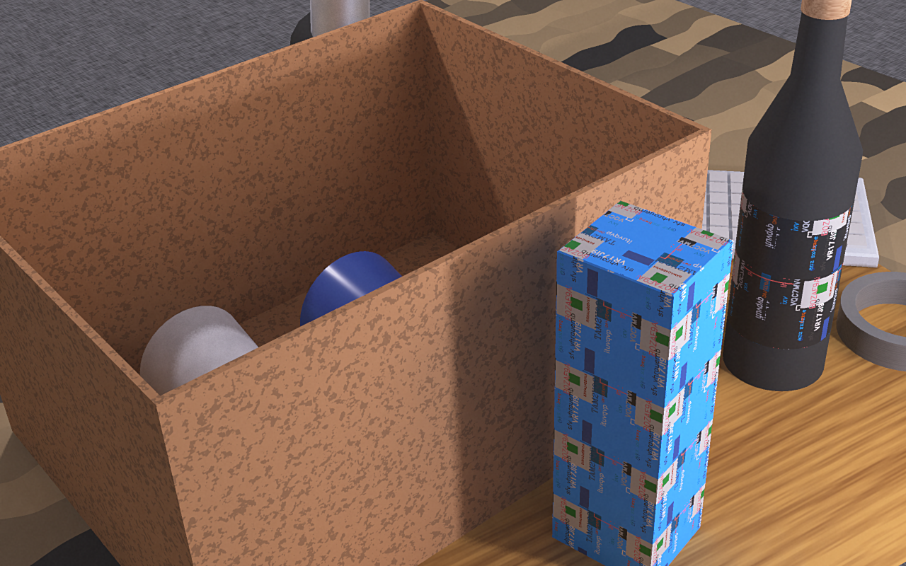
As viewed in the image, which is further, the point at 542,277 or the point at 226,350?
the point at 226,350

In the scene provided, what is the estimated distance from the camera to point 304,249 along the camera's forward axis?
1004mm

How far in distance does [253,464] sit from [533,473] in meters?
0.244

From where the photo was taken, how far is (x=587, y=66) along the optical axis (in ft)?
4.491

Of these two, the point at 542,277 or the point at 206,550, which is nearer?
the point at 206,550

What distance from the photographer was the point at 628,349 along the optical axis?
0.668m

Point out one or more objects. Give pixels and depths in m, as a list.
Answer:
- box (635, 383): 0.677 m

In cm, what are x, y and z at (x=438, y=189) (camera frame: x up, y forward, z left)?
(8.1, 106.0, 1.3)

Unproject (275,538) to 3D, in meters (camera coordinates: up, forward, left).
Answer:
(-0.143, 0.681, 0.099)

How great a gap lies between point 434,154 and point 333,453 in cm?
41.9

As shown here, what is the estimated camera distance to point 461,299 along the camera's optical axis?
69.5 centimetres

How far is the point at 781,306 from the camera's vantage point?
2.833 feet

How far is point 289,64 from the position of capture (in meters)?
0.914

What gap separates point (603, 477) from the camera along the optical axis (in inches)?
28.91

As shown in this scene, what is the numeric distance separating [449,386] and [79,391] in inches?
8.33

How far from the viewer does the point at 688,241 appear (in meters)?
0.669

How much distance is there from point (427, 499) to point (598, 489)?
0.346 ft

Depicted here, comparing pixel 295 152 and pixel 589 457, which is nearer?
pixel 589 457
